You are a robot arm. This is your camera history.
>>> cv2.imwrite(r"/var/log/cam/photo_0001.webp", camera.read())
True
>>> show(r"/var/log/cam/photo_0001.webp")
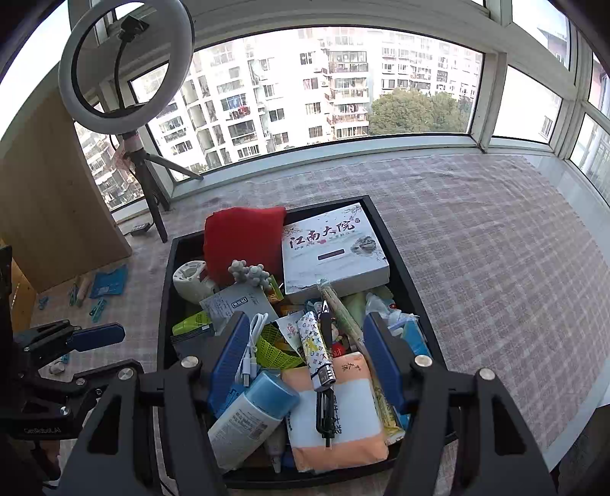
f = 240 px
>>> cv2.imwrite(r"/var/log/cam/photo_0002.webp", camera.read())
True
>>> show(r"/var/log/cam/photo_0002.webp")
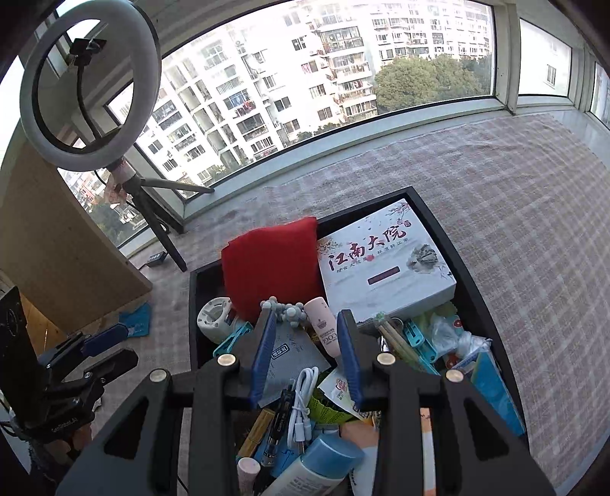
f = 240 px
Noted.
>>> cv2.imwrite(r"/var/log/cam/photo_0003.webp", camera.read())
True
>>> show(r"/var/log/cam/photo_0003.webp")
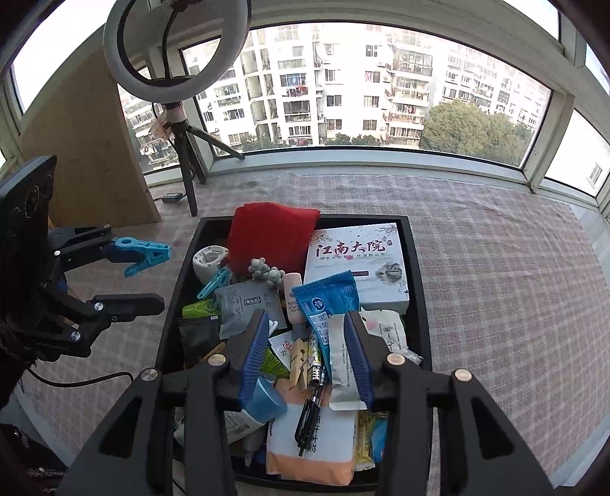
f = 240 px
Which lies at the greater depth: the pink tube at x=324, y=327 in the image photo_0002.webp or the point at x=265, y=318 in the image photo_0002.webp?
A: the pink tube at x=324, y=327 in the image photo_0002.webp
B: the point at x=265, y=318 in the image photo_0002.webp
A
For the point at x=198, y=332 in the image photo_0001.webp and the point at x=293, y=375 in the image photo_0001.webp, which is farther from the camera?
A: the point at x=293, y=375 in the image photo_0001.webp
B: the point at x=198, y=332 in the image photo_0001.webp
B
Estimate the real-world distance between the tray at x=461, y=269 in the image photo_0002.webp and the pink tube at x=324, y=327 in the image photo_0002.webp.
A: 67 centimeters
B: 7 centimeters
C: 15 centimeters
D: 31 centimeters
C
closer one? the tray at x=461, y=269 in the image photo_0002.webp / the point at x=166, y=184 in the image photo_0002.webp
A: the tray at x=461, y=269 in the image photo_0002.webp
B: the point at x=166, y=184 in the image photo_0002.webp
A
